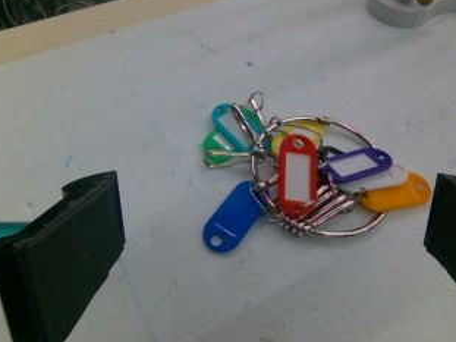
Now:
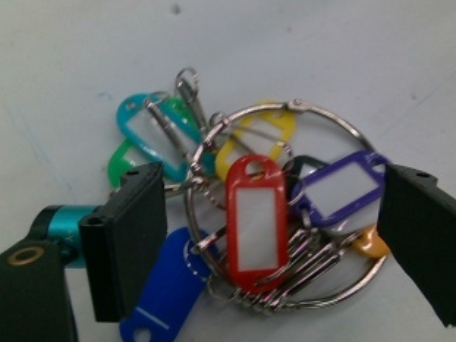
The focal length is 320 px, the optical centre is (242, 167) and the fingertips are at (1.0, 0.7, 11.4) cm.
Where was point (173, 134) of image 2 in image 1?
[246, 127]
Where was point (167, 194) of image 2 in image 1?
[240, 159]
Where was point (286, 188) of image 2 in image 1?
[317, 159]
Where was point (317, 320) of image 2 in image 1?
[335, 249]
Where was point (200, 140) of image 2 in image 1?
[262, 131]
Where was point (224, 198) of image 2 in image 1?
[277, 161]
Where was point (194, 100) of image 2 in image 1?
[259, 111]
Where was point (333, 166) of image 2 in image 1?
[349, 154]
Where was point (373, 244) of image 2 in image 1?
[375, 203]
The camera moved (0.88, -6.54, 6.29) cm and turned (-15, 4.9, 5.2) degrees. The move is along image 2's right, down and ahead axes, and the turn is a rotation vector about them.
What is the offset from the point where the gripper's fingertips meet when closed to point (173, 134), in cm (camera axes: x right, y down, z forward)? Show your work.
In image 1: (246, 127)
Lens distortion: small
Without the rotation = (246, 127) rotated by (15, -4.9, -5.2) degrees = (210, 38)
Parallax in y = 38 - 134 = -96 px
Pixels from centre = 38 - 167 = -129 px
Depth = (focal length * move down - pixels from centre * move ahead) / parallax = (320 * (-6.54) - (-129) * 6.29) / (-96) = (-2092.8 - (-811.41)) / (-96) = -1281.39 / (-96) = 13.3 cm
Right of the camera = (x - centre x) * depth / focal length = (173 - 242) * 13.3 / 320 = -2.9 cm
Down from the camera = (y - centre y) * depth / focal length = (134 - 167) * 13.3 / 320 = -1.4 cm
Offset = (right, down, depth) - fingertips = (-2.9, -1.4, 13.3) - (1.0, 0.7, 11.4) = (-3.9, -2.1, 1.9) cm
Between the fingers? no
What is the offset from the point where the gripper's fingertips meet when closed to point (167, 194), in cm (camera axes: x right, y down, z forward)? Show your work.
In image 1: (240, 159)
Lens distortion: small
Without the rotation = (240, 159) rotated by (15, -4.9, -5.2) degrees = (207, 74)
Parallax in y = 74 - 194 = -120 px
Pixels from centre = 74 - 167 = -93 px
Depth = (focal length * move down - pixels from centre * move ahead) / parallax = (320 * (-6.54) - (-93) * 6.29) / (-120) = (-2092.8 - (-584.97)) / (-120) = -1507.83 / (-120) = 12.6 cm
Right of the camera = (x - centre x) * depth / focal length = (167 - 242) * 12.6 / 320 = -3.0 cm
Down from the camera = (y - centre y) * depth / focal length = (194 - 167) * 12.6 / 320 = 1.1 cm
Offset = (right, down, depth) - fingertips = (-3.0, 1.1, 12.6) - (1.0, 0.7, 11.4) = (-4.0, 0.4, 1.2) cm
Between the fingers? maybe
